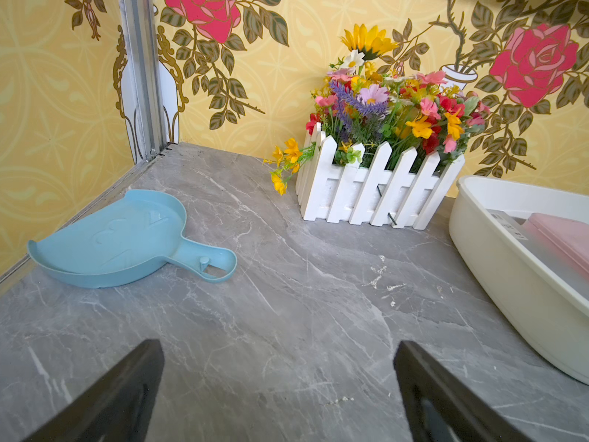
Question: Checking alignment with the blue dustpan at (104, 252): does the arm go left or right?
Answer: Left, judging by the image.

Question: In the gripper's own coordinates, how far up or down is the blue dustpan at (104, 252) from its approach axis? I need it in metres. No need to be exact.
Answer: The gripper's vertical error to the blue dustpan at (104, 252), expressed in its own frame, is 0.06 metres down.

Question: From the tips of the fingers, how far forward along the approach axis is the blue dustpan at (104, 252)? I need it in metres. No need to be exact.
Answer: Still 0.15 metres.

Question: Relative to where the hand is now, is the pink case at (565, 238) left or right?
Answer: The answer is right.

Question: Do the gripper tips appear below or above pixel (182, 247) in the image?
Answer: The gripper tips appear below pixel (182, 247) in the image.

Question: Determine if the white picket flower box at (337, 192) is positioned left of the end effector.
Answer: no

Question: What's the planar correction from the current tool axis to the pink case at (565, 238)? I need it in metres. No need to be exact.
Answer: The alignment correction needed for the pink case at (565, 238) in the gripper frame is 0.38 metres to the right and 0.08 metres down.

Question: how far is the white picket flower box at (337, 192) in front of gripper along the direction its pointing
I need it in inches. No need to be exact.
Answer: Roughly 10 inches ahead of the tips.

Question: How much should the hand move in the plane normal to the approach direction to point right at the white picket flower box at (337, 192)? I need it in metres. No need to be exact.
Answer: Go 0.09 metres to the right and 0.04 metres down.

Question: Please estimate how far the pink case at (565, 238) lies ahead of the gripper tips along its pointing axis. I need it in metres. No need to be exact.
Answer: Something like 0.21 metres.

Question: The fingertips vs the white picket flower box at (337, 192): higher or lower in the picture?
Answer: The fingertips are lower in the picture.

